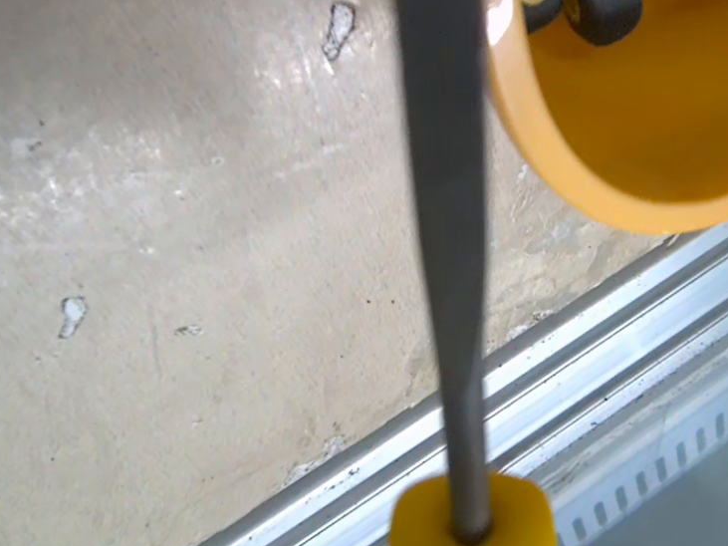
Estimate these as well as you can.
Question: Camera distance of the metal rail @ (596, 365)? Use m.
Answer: 0.218 meters

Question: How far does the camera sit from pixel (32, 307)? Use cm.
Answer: 14.8 centimeters

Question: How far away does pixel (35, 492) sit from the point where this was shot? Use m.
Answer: 0.172 meters

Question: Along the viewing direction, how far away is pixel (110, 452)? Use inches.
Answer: 6.8 inches

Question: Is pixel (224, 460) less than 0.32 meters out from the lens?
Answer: Yes

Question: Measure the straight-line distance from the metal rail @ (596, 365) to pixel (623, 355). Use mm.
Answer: 12 millimeters

